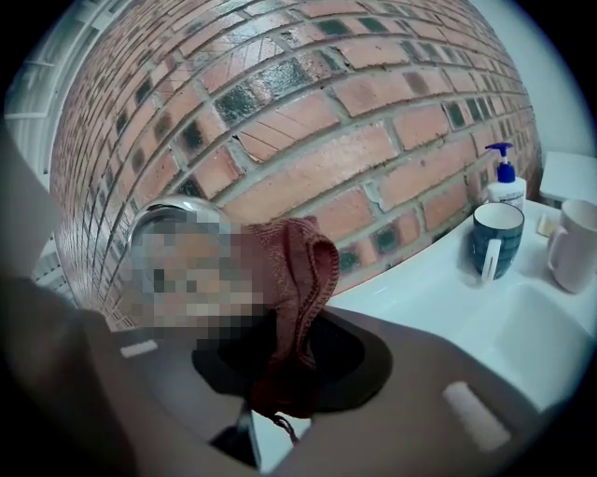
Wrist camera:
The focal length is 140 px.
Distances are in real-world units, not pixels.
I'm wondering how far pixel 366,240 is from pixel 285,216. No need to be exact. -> Estimated: 11 cm.
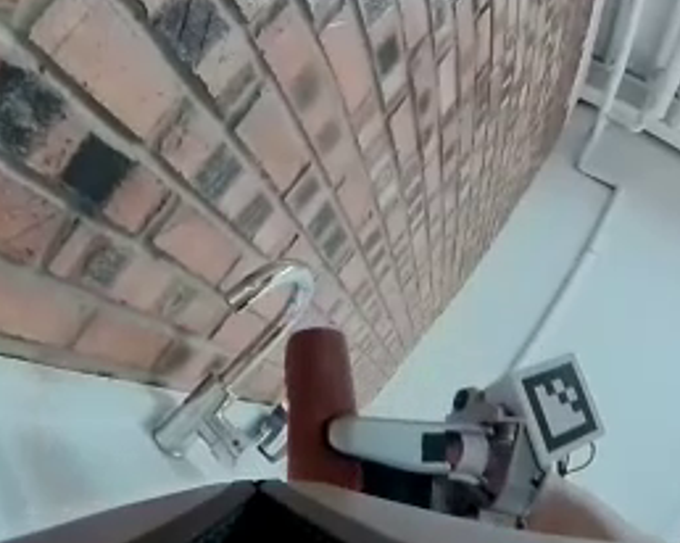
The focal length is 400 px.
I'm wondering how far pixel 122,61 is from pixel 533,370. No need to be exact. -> Estimated: 34 cm.
